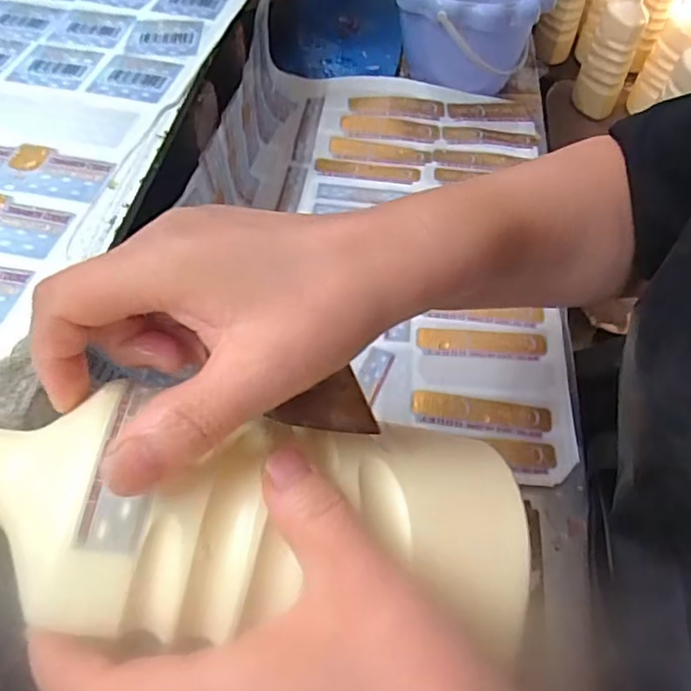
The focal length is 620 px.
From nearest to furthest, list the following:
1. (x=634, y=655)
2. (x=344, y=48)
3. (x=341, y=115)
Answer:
(x=634, y=655) → (x=341, y=115) → (x=344, y=48)

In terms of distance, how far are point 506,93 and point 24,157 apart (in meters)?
0.468

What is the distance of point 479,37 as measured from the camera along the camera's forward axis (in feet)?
1.740

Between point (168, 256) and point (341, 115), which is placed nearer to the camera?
point (168, 256)

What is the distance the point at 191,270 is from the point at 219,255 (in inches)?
0.41

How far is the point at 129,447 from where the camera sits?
0.640ft

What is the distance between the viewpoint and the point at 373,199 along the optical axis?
0.532 metres

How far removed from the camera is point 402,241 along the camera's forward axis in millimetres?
224

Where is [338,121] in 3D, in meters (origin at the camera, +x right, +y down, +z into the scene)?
(-0.005, -0.212, 0.576)

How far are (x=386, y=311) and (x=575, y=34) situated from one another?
1.179 m

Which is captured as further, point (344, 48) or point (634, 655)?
point (344, 48)

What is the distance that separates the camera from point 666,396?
0.273 meters

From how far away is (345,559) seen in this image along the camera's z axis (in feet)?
0.663

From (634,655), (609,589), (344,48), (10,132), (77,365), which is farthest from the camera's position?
(344,48)

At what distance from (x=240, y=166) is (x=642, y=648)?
425 millimetres

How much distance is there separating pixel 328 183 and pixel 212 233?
0.343 meters

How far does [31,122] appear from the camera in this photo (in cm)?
37.9

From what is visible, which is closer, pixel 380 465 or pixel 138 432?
pixel 138 432

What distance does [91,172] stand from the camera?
1.158 ft

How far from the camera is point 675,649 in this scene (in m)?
0.248

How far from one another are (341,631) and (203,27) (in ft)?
1.310

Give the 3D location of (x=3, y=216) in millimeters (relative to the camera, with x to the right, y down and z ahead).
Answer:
(-173, -67, 337)

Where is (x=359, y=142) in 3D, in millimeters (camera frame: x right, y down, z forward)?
(15, -189, 565)
